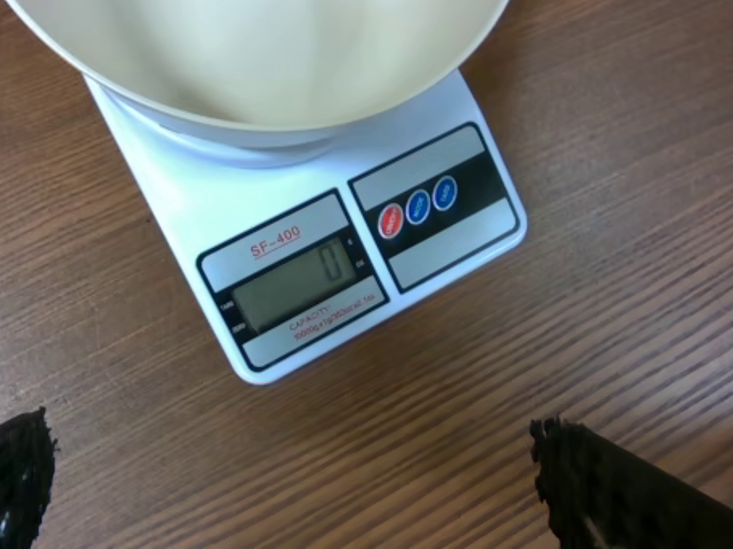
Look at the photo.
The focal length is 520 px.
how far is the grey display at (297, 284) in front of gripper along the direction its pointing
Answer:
4.9 in.
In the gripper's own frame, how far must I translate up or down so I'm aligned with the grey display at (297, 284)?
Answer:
Down by 1.4 in.
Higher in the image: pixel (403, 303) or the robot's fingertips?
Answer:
Pixel (403, 303).
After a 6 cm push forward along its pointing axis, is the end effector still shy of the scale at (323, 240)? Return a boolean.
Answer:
true
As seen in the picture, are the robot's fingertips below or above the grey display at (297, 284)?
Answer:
Below.
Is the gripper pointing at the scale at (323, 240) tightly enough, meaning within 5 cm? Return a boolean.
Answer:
true
